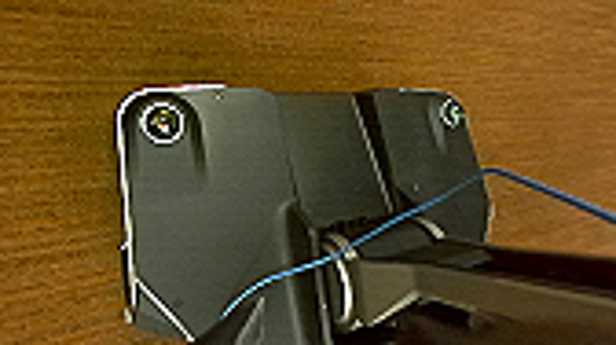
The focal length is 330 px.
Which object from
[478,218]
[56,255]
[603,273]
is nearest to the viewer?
[603,273]

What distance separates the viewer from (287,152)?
55.4 cm

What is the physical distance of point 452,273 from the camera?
31.5cm

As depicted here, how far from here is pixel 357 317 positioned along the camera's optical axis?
0.41 meters

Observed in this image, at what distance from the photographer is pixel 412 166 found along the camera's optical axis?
0.61 m

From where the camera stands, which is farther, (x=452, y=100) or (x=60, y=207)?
(x=452, y=100)

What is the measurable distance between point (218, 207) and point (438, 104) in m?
0.48

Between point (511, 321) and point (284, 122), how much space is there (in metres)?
0.43

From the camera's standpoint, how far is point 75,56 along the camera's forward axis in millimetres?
669

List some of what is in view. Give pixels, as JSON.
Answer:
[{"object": "thin blue cable", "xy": [401, 218]}]

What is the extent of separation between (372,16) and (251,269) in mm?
691

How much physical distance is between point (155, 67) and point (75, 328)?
525mm

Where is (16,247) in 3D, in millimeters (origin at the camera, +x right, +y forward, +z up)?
(-514, 588, -133)

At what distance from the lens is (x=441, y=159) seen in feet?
2.12

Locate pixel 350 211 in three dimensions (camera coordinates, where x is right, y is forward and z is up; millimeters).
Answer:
(72, 563, -65)

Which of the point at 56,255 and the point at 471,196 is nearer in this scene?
the point at 56,255

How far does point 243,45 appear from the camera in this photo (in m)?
0.72

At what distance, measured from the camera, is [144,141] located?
0.43m
